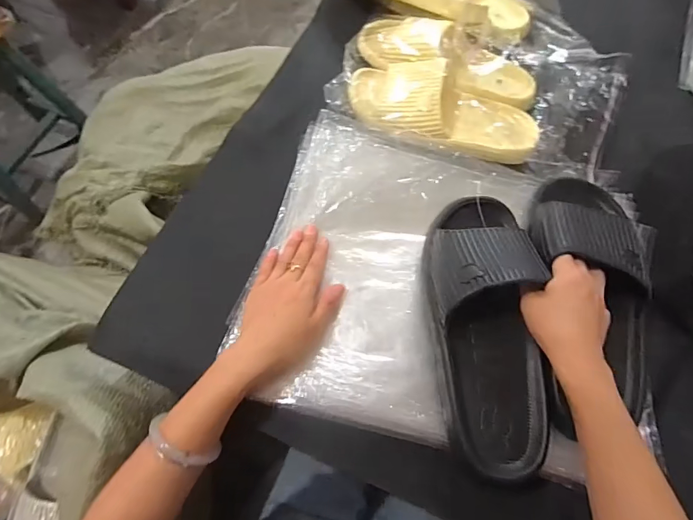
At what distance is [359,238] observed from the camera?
0.474 metres

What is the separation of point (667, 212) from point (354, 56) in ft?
1.472

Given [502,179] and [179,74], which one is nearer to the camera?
[502,179]

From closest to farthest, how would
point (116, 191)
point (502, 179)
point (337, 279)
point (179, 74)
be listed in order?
point (337, 279), point (502, 179), point (116, 191), point (179, 74)

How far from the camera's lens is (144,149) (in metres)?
0.904

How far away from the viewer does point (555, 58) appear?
568mm

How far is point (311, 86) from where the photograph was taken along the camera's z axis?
576 millimetres

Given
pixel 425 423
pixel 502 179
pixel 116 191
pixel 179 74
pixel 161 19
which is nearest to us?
pixel 425 423

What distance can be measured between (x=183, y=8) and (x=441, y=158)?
1935 millimetres

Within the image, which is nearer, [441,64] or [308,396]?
[308,396]

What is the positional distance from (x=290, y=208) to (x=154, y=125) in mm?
634

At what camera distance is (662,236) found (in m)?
0.470

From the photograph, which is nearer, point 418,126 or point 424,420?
point 424,420

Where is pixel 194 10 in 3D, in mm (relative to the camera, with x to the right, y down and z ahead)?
(-695, -1143, 1882)

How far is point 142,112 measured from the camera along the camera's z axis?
92.3 centimetres

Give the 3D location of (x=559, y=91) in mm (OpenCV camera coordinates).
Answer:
(305, -241, 588)

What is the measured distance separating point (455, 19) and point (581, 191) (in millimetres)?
289

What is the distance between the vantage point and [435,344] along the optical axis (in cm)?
40.6

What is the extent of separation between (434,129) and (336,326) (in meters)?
0.274

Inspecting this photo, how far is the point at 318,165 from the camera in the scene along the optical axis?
1.506 ft

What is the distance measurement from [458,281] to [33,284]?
62.3 centimetres

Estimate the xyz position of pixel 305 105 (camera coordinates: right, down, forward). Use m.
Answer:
(-0.057, -0.210, 0.560)

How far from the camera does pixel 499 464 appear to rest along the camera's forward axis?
35.4cm
